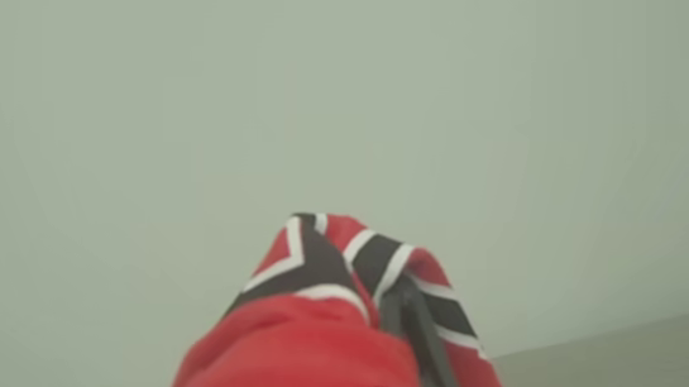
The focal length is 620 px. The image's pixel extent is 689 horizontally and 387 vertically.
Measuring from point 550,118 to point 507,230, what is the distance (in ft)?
0.484

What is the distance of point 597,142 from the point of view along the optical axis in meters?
0.769

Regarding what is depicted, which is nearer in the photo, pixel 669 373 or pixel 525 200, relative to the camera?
pixel 669 373

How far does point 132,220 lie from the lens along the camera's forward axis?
2.346 feet

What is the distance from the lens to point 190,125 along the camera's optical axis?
2.311 feet

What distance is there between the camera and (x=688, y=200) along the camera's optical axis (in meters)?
0.801

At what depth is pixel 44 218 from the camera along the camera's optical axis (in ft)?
2.297

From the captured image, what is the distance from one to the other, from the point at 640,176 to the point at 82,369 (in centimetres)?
73.3

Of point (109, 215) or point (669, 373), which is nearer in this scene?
point (669, 373)

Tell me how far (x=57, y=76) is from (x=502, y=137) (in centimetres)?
50.5

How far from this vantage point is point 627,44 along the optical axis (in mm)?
744

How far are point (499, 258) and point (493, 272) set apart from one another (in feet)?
0.066

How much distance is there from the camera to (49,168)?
69.1 cm

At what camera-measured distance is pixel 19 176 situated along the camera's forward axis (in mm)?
689

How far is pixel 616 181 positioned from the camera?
0.783 metres

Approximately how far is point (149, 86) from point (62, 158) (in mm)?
125

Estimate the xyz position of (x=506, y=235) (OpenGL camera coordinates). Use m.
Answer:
(0.204, -0.054, -0.781)

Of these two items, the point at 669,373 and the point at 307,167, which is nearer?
the point at 669,373

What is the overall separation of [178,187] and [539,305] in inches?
18.97

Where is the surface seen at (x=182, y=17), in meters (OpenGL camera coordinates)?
(-0.174, 0.187, -0.682)

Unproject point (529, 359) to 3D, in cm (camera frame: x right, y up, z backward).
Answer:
(17.6, -16.0, -58.1)

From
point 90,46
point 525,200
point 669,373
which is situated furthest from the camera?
point 525,200

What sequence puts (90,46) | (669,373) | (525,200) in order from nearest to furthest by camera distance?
(669,373) → (90,46) → (525,200)
